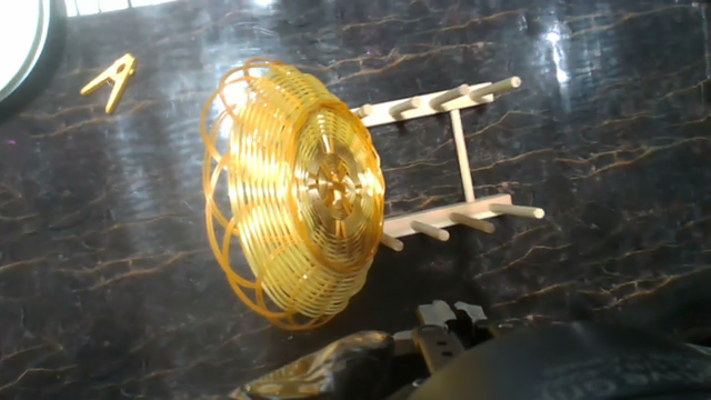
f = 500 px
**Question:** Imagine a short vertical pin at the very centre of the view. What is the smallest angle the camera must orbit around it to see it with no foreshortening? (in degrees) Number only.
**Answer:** 81

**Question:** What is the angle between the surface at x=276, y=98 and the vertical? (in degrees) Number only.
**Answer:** 48

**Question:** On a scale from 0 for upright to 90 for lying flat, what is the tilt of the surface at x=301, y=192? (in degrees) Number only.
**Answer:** 32

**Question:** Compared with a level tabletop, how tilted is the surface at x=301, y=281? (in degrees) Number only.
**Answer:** 33

